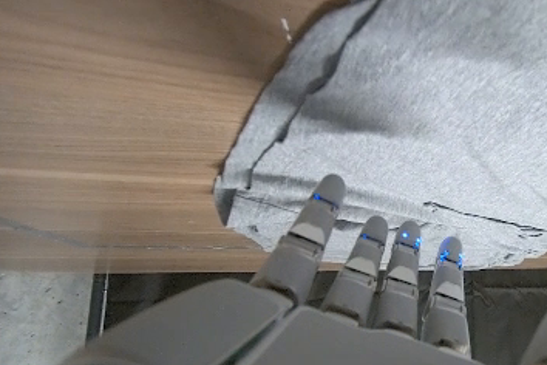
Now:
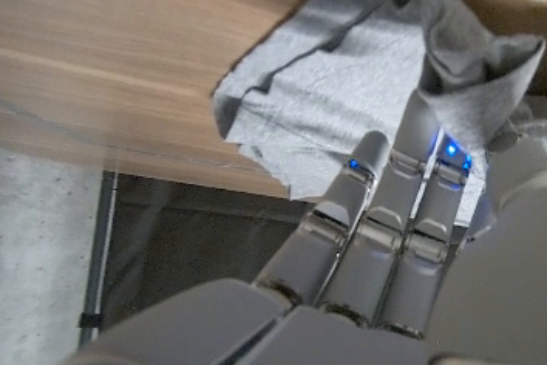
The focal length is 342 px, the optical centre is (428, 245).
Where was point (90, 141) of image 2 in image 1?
[83, 245]
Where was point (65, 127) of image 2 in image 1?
[59, 234]
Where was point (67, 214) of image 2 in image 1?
[56, 323]
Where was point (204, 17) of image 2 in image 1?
[197, 111]
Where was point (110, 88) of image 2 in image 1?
[107, 189]
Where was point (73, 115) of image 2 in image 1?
[68, 221]
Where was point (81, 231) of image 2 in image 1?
[71, 338]
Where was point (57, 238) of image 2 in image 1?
[47, 350]
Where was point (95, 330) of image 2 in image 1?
out of view
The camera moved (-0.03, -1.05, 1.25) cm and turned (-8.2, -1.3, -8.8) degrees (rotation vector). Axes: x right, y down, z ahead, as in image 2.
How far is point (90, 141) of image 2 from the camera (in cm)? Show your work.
Same point in image 1: (83, 245)
Lens distortion: small, but non-square pixels can throw off triangulation
Depth by eye ≈ 44.9 cm
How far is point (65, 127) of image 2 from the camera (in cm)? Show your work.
Same point in image 1: (59, 234)
Lens distortion: small, but non-square pixels can throw off triangulation
Depth by eye ≈ 39.6 cm
